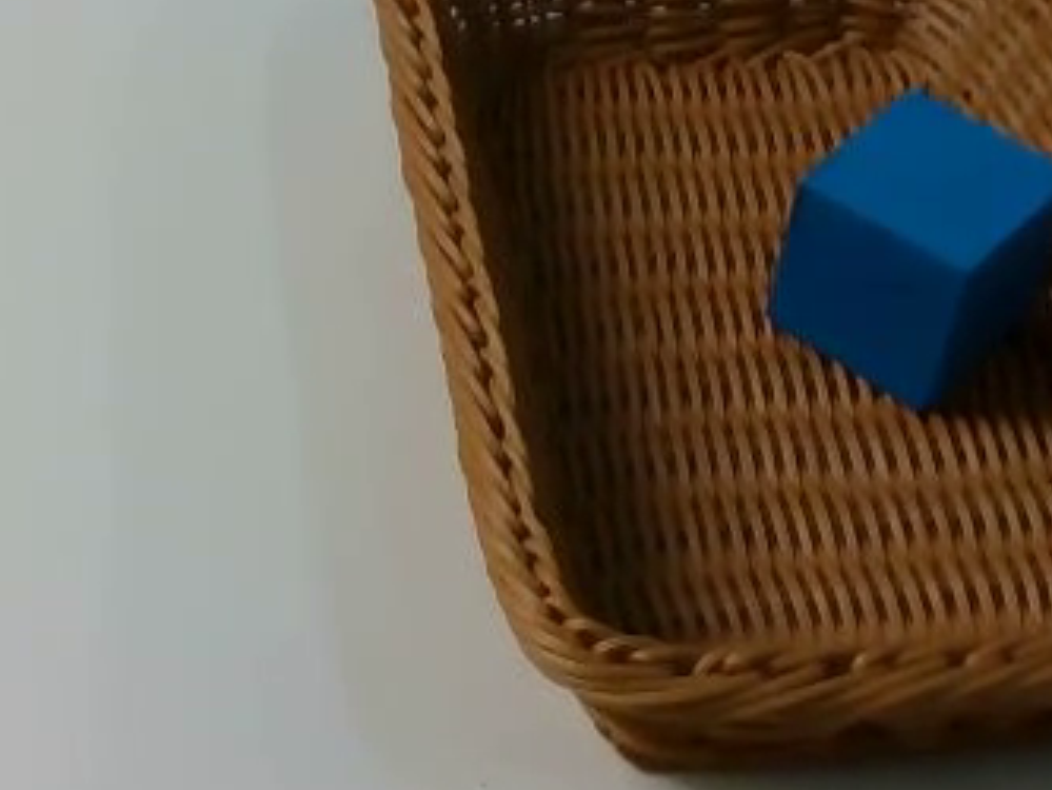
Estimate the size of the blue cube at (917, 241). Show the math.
Real span ≈ 6.9 cm
Endpoints: (849, 364), (982, 124)
Span in pixels = sqrt((982 - 849)^2 + (364 - 124)^2) = 274 px
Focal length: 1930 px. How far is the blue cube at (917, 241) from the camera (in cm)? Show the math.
Depth = focal length * real span / span in pixels = 1930 * 6.9 / 274 = 48.6 cm
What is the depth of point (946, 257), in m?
0.466
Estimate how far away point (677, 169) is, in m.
0.568
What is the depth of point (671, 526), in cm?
48.1
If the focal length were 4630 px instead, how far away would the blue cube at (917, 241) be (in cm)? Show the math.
Depth = focal length * real span / span in pixels = 4630 * 6.9 / 274 = 116.6 cm
